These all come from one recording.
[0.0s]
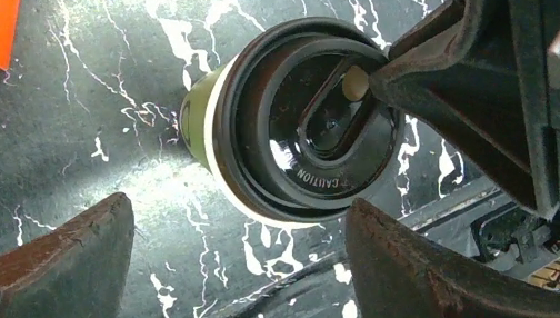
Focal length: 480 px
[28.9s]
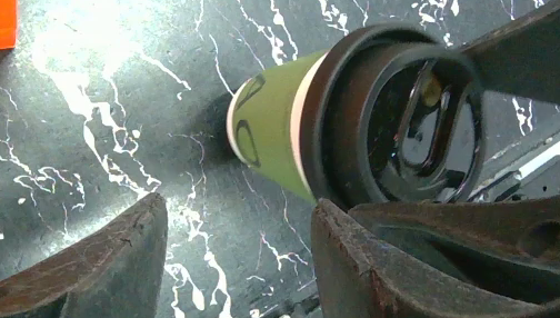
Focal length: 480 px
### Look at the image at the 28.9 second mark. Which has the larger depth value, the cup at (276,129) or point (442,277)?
The cup at (276,129).

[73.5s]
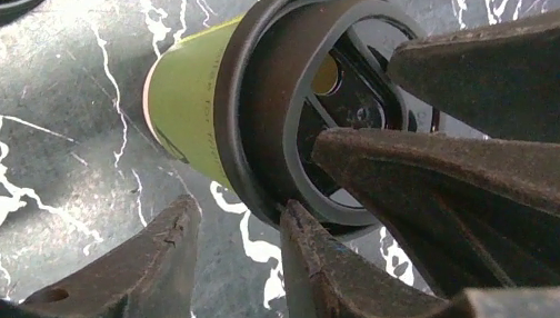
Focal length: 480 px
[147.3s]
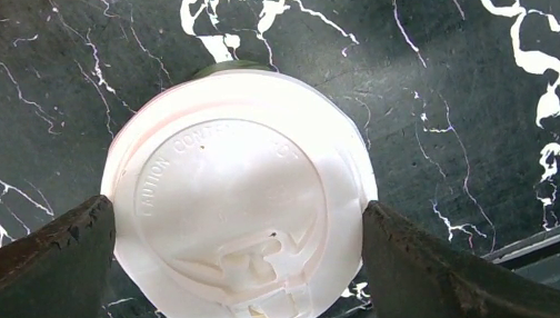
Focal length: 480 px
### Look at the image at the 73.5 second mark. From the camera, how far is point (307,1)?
148 mm.

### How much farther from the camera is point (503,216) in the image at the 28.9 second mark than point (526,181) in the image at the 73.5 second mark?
31 mm.

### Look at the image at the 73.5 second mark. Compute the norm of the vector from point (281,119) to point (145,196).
133 mm.

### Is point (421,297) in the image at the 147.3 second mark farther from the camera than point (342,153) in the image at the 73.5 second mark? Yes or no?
No.

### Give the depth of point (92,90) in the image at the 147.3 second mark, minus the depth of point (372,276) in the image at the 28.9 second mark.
157 mm.

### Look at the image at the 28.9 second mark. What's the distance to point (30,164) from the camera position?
250 mm.

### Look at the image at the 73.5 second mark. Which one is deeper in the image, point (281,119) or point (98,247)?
Point (98,247).

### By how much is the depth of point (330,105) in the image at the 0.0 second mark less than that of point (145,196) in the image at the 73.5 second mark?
38 mm.

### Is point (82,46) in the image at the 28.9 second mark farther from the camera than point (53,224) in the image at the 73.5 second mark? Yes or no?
Yes.

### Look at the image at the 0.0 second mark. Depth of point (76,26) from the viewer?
268 mm.

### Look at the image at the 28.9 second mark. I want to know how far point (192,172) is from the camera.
297 mm.

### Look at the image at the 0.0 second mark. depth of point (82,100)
275 mm.

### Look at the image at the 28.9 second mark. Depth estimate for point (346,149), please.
172 mm.

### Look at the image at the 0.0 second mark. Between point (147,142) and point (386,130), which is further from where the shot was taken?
Point (147,142).

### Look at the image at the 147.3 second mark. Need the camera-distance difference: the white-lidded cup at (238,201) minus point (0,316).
71 mm.

